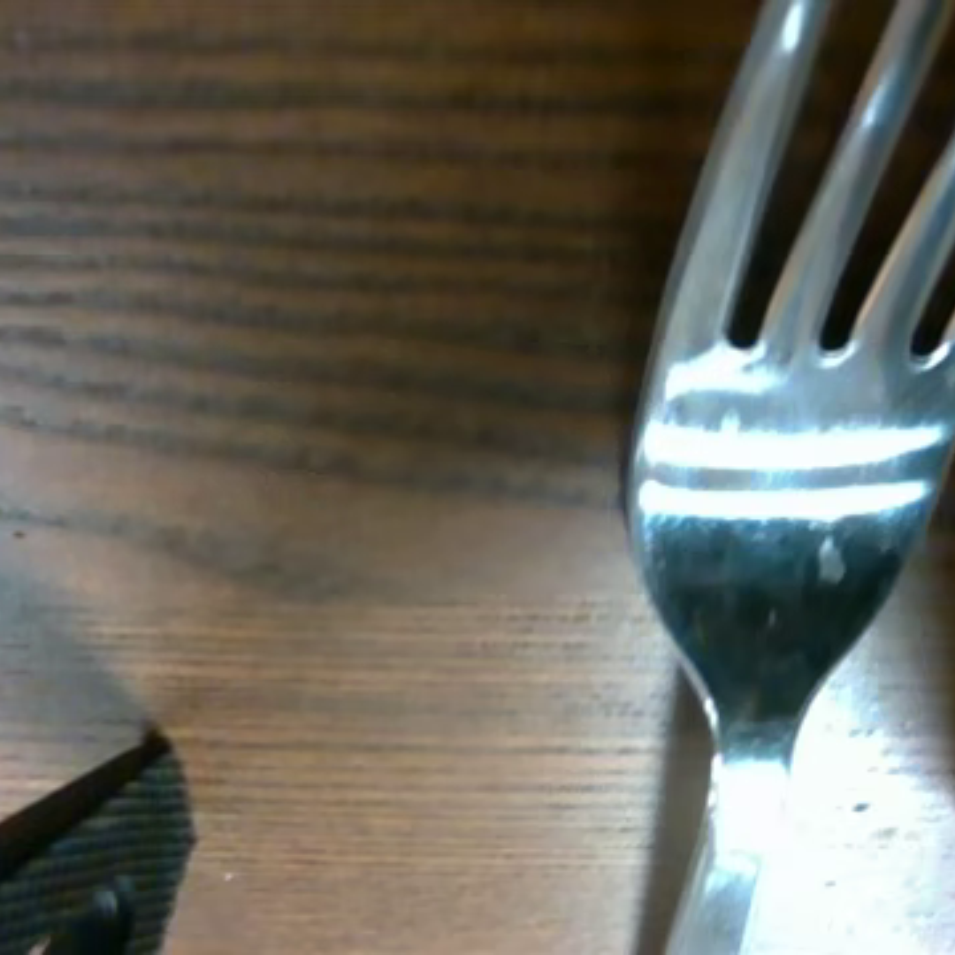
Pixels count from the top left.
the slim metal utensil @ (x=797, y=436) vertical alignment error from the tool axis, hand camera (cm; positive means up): 4.5
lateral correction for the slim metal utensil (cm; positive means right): 1.8
